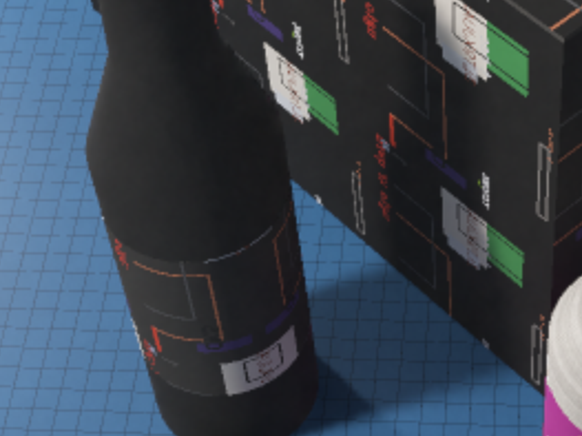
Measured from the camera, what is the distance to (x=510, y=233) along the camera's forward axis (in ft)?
1.856

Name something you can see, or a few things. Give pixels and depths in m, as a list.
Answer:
- bottle (193,180): 0.503 m

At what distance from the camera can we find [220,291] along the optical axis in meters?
0.539

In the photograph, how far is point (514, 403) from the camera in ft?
2.029

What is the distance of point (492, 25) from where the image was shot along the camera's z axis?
500mm
